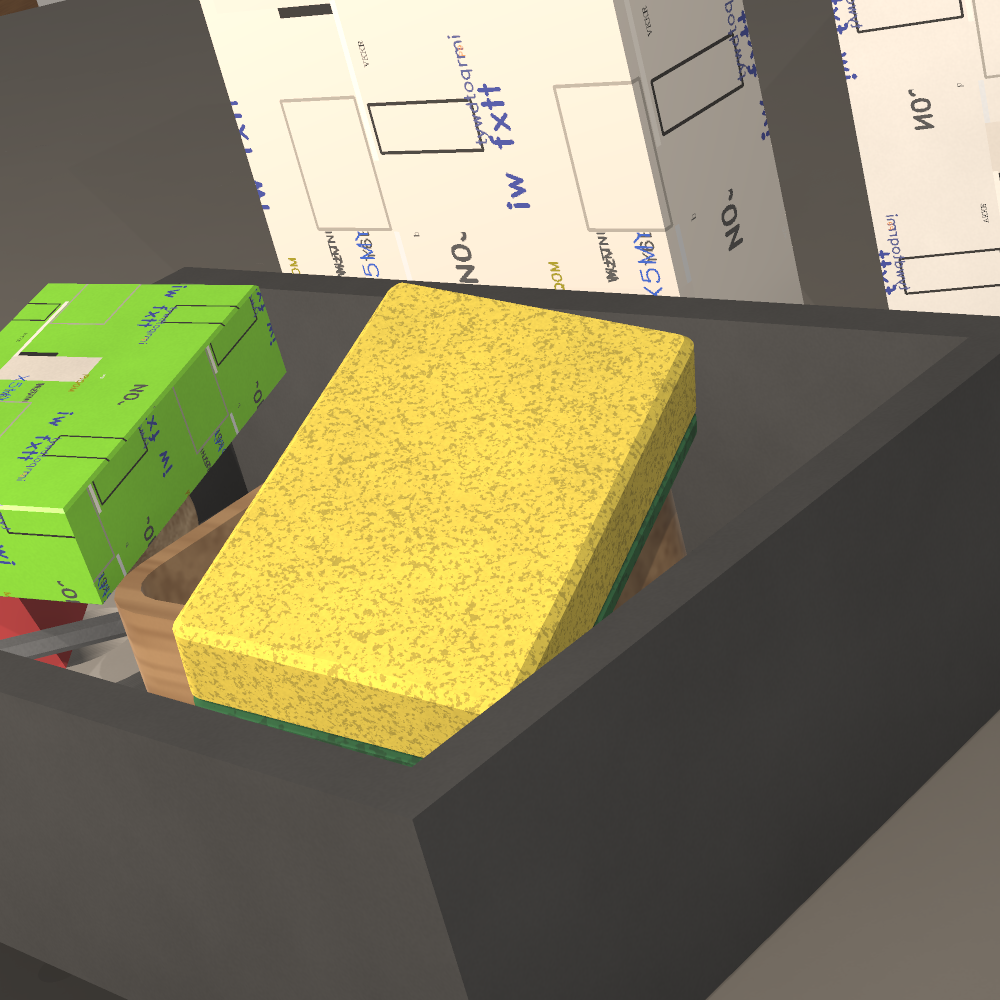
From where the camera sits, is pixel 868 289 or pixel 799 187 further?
pixel 799 187

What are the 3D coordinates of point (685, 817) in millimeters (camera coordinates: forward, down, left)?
(398, 58, -34)

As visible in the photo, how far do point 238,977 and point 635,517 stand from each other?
123mm

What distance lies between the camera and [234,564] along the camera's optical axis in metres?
0.43

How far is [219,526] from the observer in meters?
0.54

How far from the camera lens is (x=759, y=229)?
0.65 meters

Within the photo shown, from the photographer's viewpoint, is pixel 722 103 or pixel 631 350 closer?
pixel 631 350

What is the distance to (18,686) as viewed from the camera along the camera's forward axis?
42.8cm

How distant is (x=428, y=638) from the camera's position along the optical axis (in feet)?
1.36

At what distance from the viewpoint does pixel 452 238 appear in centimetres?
67.0

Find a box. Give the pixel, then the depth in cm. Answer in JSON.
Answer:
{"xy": [117, 422], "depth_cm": 52.6}

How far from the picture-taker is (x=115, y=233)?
3.435 feet

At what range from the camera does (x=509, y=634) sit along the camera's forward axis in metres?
0.41

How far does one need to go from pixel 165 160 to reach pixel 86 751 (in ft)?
2.59

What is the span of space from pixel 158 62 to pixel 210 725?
3.605 ft

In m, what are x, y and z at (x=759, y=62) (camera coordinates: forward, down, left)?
(1.038, -0.209, -0.124)

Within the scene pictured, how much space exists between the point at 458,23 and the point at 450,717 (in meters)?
0.28

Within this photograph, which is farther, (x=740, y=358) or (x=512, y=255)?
(x=512, y=255)
